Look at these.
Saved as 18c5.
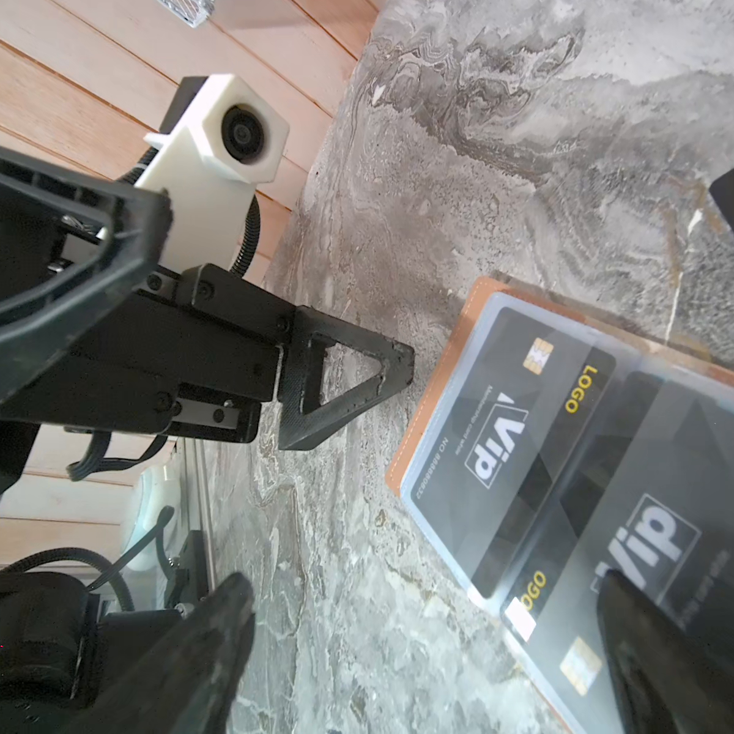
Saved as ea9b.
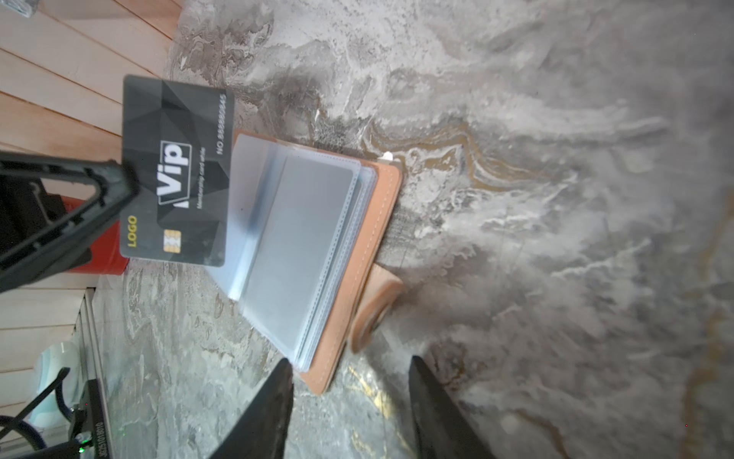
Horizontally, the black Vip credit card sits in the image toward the left.
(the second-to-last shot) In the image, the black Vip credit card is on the right.
